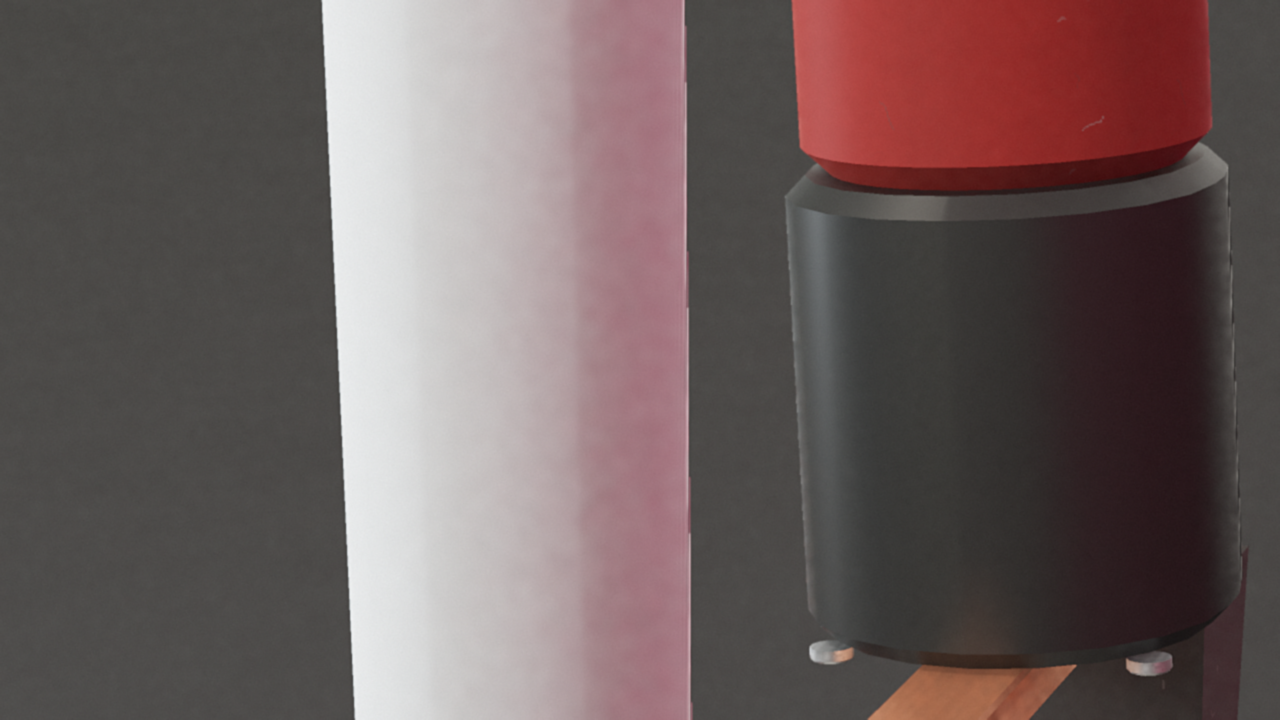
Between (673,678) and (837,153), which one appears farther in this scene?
(673,678)

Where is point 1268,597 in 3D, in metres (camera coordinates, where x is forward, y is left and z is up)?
(1.562, -0.241, -0.091)

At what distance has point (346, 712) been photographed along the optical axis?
1491mm

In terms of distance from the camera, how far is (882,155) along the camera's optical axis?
0.443m

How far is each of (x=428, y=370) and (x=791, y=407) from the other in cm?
118.9

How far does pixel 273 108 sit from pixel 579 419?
2096 mm

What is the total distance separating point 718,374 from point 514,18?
4.221 feet

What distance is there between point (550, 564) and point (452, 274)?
0.189ft

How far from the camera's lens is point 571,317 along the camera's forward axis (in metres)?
0.704

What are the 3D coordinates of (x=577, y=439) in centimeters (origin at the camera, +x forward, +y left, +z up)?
(71.3, 1.1, -1.4)

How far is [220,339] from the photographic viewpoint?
2.102 meters

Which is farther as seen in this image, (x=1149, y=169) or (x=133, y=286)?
(x=133, y=286)

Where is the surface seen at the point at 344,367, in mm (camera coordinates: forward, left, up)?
(732, 53, -1)

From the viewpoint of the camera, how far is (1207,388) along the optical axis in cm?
45.1

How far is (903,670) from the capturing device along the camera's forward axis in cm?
150.1

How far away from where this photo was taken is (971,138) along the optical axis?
0.438 metres

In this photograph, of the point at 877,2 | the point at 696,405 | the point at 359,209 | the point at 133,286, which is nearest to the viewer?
the point at 877,2

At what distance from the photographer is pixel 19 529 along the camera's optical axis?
176.4cm

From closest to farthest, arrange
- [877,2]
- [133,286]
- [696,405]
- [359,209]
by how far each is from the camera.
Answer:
[877,2]
[359,209]
[696,405]
[133,286]

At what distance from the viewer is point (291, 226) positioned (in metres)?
2.381

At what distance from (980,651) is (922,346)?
34 mm

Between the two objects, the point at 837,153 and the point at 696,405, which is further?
the point at 696,405

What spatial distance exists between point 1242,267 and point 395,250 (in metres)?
1.466
